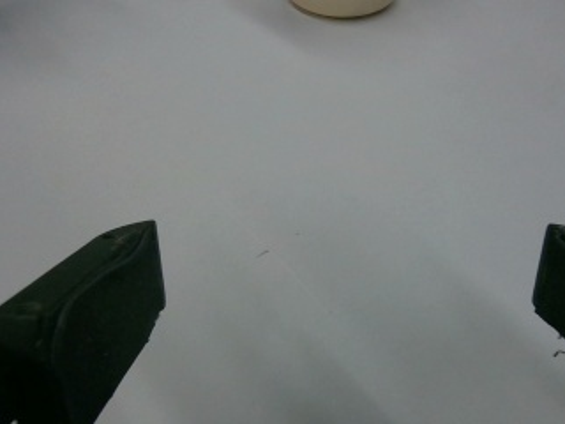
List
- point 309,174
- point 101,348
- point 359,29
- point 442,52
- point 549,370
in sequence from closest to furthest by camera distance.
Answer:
point 101,348, point 549,370, point 309,174, point 442,52, point 359,29

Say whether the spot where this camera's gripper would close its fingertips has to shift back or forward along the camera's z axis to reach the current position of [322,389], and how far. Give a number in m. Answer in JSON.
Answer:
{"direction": "forward", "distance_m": 0.032}

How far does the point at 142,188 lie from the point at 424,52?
0.22 meters

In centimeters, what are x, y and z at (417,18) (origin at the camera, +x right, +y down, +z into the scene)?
(11.3, -16.1, 31.0)

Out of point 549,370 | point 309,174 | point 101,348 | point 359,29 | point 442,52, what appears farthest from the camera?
point 359,29

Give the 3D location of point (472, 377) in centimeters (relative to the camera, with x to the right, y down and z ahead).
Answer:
(7.3, 6.4, 14.2)

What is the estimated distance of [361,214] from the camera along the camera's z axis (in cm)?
19.2

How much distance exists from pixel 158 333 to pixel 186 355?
0.052 ft

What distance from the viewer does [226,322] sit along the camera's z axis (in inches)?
6.39

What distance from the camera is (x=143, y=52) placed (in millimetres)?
293

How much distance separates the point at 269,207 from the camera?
0.20m

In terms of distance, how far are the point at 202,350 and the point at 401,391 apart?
7.9 cm

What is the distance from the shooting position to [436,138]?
0.22 metres

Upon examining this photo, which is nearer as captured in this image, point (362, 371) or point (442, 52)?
point (362, 371)

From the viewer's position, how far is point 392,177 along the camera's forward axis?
206mm

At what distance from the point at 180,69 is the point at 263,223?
0.15m

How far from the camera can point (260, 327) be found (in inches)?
6.30

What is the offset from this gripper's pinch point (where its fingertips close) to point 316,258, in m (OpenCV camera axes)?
(-0.002, 0.015, 0.067)

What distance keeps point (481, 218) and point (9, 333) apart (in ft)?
0.62

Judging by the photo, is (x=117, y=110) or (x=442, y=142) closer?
(x=442, y=142)

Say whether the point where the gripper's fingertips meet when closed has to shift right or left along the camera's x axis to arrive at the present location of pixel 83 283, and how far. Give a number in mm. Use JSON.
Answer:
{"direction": "left", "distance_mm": 50}

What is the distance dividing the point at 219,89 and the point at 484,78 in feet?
0.60

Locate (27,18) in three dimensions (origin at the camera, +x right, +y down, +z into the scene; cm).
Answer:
(-20.6, -15.7, 32.9)

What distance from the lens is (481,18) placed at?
30.6 centimetres

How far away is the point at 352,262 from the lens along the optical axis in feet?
0.58

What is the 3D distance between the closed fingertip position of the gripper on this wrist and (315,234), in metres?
0.07

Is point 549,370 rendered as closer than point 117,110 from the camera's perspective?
Yes
